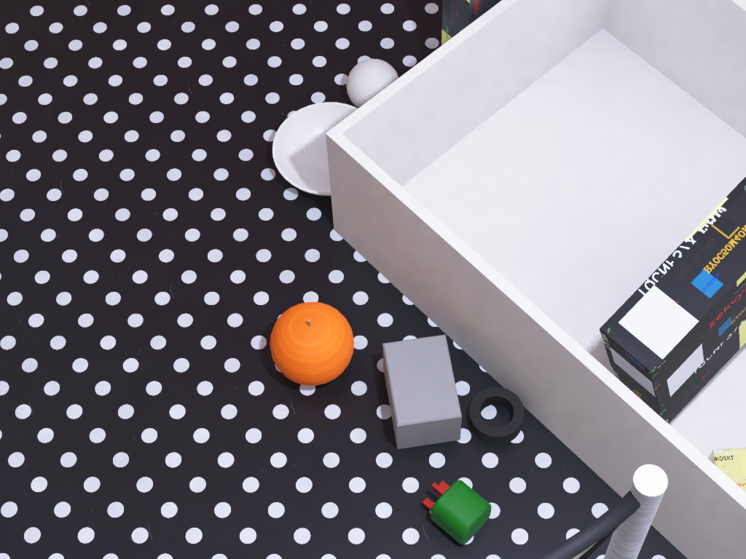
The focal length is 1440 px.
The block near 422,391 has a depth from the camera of 132 centimeters.
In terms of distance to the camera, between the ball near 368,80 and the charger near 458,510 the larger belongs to the ball.
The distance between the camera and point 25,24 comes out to 161 centimeters.
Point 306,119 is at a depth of 151 centimeters.
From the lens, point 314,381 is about 135 centimeters away.
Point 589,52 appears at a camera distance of 157 centimeters.
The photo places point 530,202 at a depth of 148 centimeters.
